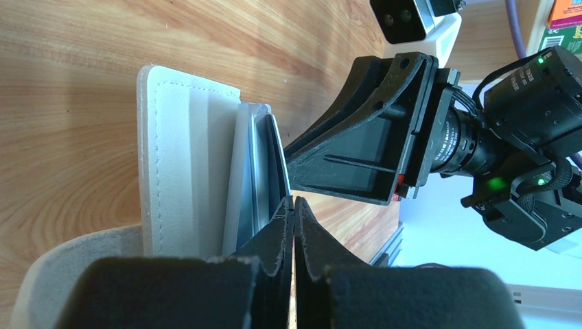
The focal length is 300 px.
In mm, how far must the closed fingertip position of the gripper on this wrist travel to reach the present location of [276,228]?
50

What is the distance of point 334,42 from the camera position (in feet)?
1.033

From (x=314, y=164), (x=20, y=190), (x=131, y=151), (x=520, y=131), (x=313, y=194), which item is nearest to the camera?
(x=20, y=190)

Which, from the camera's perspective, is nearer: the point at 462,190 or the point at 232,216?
the point at 232,216

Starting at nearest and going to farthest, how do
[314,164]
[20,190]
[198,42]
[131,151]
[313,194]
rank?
[20,190] < [131,151] < [198,42] < [314,164] < [313,194]

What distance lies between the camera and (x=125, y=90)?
127 millimetres

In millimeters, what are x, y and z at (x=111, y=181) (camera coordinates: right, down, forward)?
(-78, 6, 125)

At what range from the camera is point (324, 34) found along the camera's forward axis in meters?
0.293

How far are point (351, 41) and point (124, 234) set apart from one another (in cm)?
33.5

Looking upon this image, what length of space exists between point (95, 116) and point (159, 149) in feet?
0.128

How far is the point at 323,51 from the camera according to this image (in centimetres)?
29.4

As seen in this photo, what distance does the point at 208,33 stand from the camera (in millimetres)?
165

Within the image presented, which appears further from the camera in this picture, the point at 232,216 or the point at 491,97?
the point at 491,97

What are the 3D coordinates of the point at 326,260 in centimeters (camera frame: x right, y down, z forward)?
(0.7, 2.3, 7.4)

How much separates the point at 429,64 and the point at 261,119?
4.73 inches

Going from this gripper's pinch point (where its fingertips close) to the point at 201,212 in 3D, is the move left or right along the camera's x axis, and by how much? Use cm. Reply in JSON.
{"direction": "left", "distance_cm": 3.8}

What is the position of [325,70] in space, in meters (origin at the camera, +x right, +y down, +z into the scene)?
(0.030, -0.099, 0.301)

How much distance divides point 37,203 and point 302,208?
0.097 metres

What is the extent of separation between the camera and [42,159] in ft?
0.339

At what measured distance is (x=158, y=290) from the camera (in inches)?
1.21

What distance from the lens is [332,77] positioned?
0.317m

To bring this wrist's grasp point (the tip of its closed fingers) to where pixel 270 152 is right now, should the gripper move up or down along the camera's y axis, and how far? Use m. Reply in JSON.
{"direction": "up", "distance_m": 0.025}

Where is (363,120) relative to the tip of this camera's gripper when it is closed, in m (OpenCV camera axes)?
(0.043, -0.046, 0.036)

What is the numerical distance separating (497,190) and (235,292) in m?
0.278

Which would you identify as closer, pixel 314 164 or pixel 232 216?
pixel 232 216

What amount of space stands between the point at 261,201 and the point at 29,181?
3.38 inches

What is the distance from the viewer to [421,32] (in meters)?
0.210
